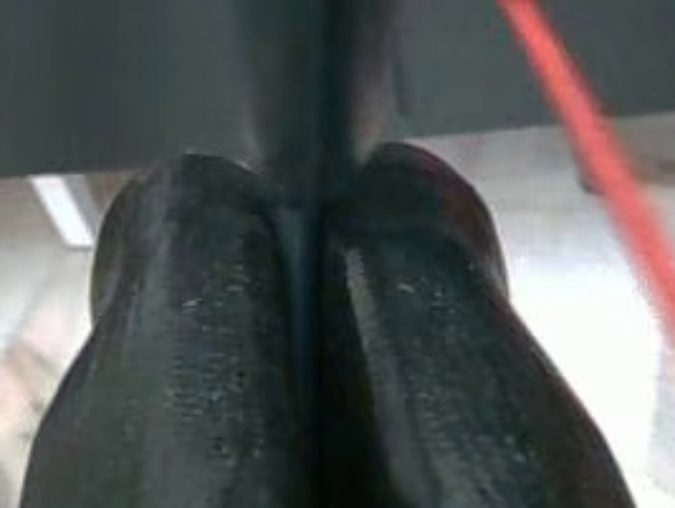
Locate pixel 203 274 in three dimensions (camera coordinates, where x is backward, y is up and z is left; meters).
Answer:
(-0.070, -0.001, 0.009)

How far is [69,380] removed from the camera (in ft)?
0.226

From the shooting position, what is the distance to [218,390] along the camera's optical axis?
0.203 feet

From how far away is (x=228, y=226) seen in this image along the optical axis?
7.6cm

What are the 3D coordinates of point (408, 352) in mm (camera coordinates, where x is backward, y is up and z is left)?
(-67, -6, -4)

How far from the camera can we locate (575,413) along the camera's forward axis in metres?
0.066

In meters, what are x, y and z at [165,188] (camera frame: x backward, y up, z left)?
(-0.082, 0.005, 0.014)

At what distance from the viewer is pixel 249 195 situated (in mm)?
82

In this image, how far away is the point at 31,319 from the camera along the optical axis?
43.13 inches

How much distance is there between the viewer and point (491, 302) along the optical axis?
72 millimetres

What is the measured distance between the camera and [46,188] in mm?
1058

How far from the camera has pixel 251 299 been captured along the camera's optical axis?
0.069 m
